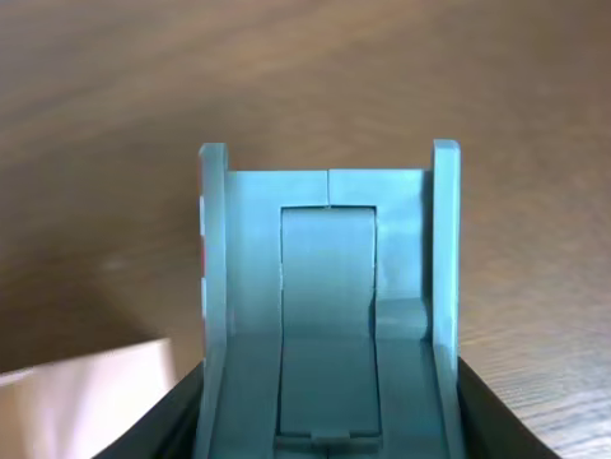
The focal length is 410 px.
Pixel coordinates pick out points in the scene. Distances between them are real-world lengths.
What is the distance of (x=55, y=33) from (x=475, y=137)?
0.327 metres

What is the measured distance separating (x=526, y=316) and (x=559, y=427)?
0.062 metres

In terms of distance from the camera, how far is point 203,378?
0.262ft

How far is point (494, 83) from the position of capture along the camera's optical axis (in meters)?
0.258

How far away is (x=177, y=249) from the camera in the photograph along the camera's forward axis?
0.914 feet

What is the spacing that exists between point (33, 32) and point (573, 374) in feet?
1.476

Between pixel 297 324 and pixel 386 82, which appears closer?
pixel 297 324

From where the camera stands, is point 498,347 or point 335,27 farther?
point 335,27

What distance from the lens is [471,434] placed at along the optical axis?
0.065 metres

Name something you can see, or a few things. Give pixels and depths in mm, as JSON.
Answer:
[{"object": "container", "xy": [38, 395], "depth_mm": 281}, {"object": "teal toy", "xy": [329, 267], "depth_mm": 79}]

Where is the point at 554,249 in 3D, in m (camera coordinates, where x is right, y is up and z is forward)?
(0.146, -0.012, 0.237)

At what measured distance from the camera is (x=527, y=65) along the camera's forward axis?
0.256m

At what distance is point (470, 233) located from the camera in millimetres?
247

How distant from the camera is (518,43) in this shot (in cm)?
25.9

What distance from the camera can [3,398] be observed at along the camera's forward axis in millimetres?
284

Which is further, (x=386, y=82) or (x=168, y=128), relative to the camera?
(x=168, y=128)

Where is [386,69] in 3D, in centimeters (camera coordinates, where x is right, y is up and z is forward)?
(5.4, 10.6, 27.2)

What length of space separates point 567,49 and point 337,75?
0.145 meters
